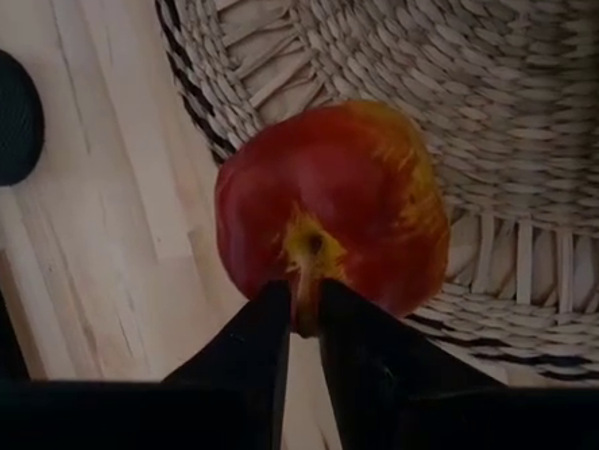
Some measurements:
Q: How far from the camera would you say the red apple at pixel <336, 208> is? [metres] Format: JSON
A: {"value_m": 0.111}
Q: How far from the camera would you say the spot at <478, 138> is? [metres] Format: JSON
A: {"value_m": 0.178}
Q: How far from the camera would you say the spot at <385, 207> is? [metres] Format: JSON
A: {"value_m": 0.113}
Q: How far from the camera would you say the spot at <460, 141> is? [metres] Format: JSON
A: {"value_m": 0.180}
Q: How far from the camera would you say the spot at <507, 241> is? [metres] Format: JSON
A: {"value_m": 0.183}
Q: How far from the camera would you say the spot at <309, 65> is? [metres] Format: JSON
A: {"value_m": 0.190}
